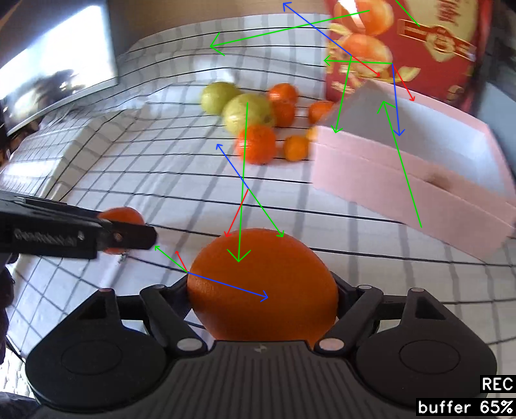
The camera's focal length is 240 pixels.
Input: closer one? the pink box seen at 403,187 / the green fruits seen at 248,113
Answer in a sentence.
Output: Looking at the pink box seen at 403,187 and the green fruits seen at 248,113, what sits nearer the lens is the pink box.
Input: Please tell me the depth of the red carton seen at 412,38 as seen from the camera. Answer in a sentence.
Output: From the look of it, the red carton seen at 412,38 is 208 millimetres from the camera.
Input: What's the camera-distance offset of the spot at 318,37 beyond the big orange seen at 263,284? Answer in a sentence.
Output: Along the depth axis, the spot at 318,37 lies beyond the big orange seen at 263,284 by 244 millimetres.
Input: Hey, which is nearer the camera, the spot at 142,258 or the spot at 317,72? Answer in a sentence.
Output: The nearer to the camera, of the spot at 142,258 and the spot at 317,72, is the spot at 142,258.
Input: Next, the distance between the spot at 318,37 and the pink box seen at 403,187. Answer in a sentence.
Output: The segment joining the spot at 318,37 and the pink box seen at 403,187 has a length of 342 millimetres.
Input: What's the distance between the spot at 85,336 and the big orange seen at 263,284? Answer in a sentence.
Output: From the spot at 85,336 to the big orange seen at 263,284 it is 68 millimetres.
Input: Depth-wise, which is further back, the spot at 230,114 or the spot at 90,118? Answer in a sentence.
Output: Of the spot at 230,114 and the spot at 90,118, the more remote from the camera is the spot at 90,118.
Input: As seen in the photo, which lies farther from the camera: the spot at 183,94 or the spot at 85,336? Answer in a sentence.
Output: For the spot at 183,94 versus the spot at 85,336, the deeper object is the spot at 183,94.
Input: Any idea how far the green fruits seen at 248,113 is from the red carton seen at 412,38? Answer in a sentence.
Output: The actual distance between the green fruits seen at 248,113 and the red carton seen at 412,38 is close to 258 millimetres.
